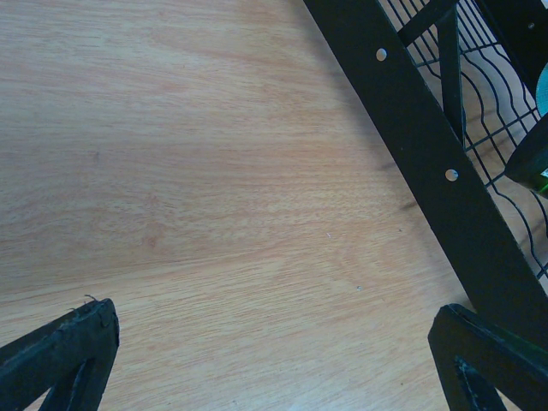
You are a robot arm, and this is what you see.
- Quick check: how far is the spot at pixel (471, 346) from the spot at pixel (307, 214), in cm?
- 16.4 cm
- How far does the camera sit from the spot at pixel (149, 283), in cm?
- 18.0 cm
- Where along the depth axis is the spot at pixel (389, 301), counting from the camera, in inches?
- 9.6 in
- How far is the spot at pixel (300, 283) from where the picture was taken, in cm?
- 21.8 cm
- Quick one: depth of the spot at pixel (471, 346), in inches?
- 3.0 in
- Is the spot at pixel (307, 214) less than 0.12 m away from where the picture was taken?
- no
